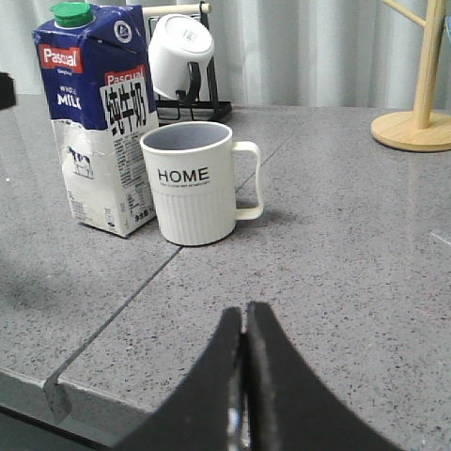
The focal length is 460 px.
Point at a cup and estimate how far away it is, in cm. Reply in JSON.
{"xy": [188, 155], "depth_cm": 38.4}
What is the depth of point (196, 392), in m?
0.08
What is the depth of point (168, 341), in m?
0.33
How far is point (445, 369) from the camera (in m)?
0.29
